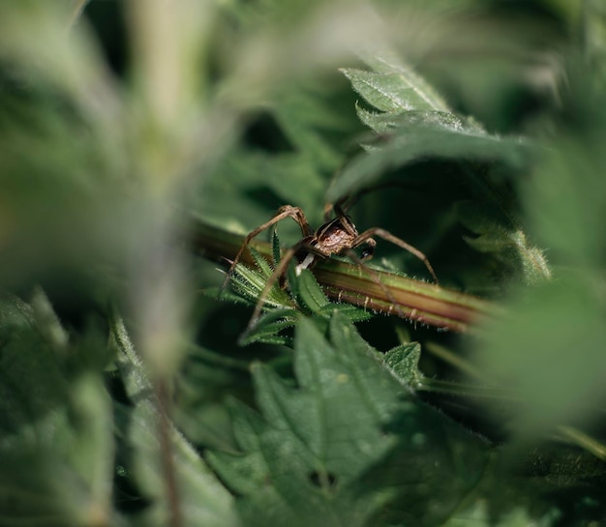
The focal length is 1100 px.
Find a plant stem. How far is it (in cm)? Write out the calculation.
Position in the image: (364, 283)
Endpoints: (193, 237), (492, 312)
Size in the image = √((492 − 193)² + (312 − 237)²) = 308 px
Physical size ≈ 5.0 cm
Depth = focal length × physical size ÷ size in the image = 1100 × 5.0 ÷ 308 = 17.9 cm
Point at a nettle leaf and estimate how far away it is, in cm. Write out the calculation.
Position in the image: (149, 453)
Endpoints: (112, 323), (201, 524)
Size in the image = √((201 − 112)² + (524 − 323)²) = 220 px
Physical size ≈ 3.2 cm
Depth = focal length × physical size ÷ size in the image = 1100 × 3.2 ÷ 220 = 16.0 cm
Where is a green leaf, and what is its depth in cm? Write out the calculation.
Position in the image: (423, 148)
Endpoints: (332, 181), (520, 140)
Size in the image = √((520 − 332)² + (181 − 140)²) = 192 px
Physical size ≈ 2.7 cm
Depth = focal length × physical size ÷ size in the image = 1100 × 2.7 ÷ 192 = 15.5 cm
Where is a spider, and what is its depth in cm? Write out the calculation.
Position in the image: (322, 248)
Endpoints: (233, 259), (415, 248)
Size in the image = √((415 − 233)² + (259 − 248)²) = 182 px
Physical size ≈ 3.1 cm
Depth = focal length × physical size ÷ size in the image = 1100 × 3.1 ÷ 182 = 18.7 cm
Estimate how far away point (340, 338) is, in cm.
15.8
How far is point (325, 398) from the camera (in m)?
0.156
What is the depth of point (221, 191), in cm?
23.3
